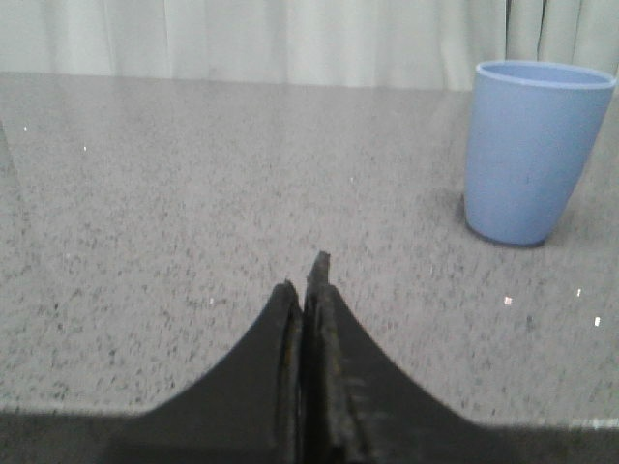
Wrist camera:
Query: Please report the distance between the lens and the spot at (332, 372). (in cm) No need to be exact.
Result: Somewhere near 8 cm.
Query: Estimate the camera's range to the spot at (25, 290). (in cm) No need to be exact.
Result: Roughly 25 cm from the viewpoint.
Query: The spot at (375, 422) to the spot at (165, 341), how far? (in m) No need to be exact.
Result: About 0.18 m.
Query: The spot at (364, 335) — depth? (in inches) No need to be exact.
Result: It's roughly 4 in from the lens.
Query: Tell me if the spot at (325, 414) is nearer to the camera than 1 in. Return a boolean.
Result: False
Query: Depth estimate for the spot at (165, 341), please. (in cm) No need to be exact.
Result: About 22 cm.
